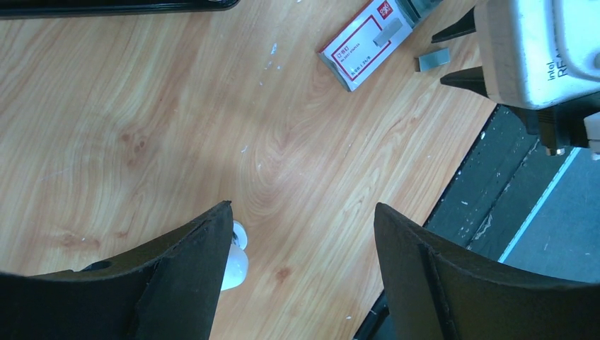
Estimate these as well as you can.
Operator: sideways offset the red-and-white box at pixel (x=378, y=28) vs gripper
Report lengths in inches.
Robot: right by 2.2
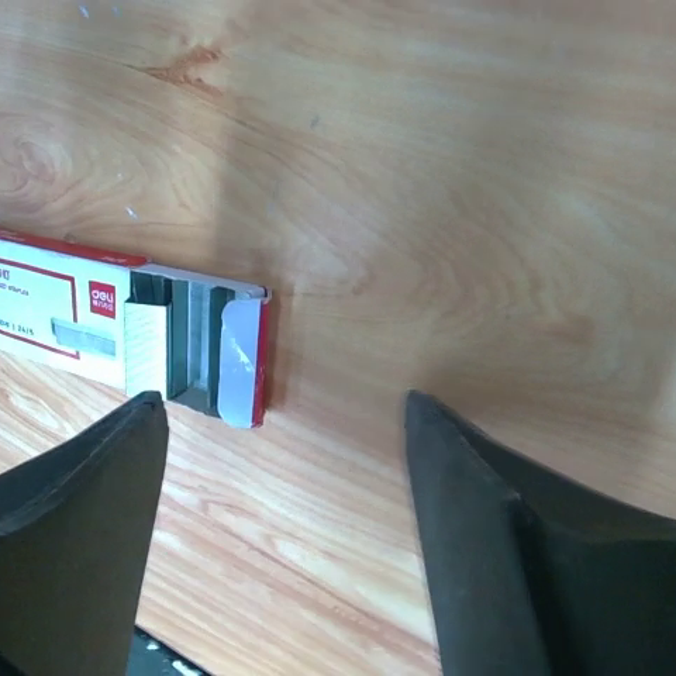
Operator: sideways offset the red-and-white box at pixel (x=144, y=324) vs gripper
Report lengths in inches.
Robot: left by 1.3
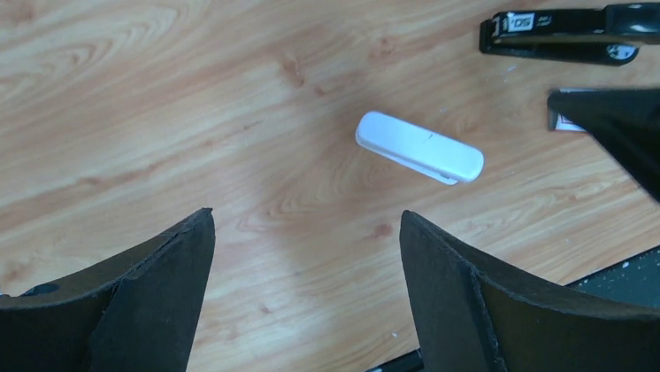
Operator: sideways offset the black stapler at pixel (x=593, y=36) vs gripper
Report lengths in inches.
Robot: right by 9.4
